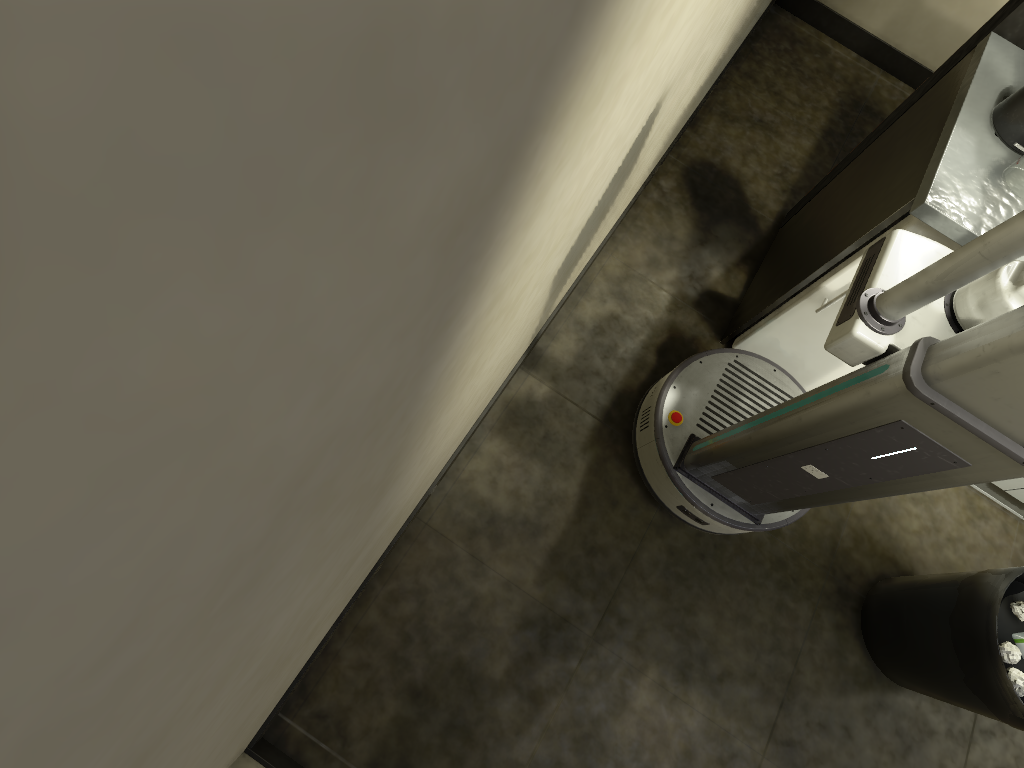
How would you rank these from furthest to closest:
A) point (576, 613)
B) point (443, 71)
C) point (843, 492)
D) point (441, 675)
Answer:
point (576, 613) → point (441, 675) → point (843, 492) → point (443, 71)

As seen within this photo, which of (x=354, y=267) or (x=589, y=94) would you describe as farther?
(x=589, y=94)

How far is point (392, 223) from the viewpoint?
250 mm

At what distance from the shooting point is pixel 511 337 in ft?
3.499

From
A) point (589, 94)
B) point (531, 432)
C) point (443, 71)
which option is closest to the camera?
point (443, 71)

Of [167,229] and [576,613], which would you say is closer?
[167,229]

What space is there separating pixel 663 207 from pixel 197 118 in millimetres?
2230

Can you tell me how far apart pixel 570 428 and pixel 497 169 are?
1.469 m

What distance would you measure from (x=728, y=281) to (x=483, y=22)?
2067mm

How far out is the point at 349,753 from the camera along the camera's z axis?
1.378 metres

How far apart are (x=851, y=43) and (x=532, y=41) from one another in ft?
10.817

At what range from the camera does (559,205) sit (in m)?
0.637

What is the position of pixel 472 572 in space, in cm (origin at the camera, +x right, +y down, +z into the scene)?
(-11.8, 56.3, 157.1)

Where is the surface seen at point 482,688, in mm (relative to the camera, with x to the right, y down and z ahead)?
(-83, 856, 1477)

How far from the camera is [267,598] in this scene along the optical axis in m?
0.495

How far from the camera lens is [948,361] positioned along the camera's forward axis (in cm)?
77.2

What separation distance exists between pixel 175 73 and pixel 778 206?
254.7 cm

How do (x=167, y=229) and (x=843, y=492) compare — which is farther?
(x=843, y=492)

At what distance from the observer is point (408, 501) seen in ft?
3.951

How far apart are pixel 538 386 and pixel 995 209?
1.231 metres

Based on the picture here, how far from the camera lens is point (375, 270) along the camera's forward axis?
0.265 meters

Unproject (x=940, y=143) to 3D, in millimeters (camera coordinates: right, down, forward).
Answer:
(1013, -568, 1242)

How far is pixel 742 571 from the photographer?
1707 millimetres
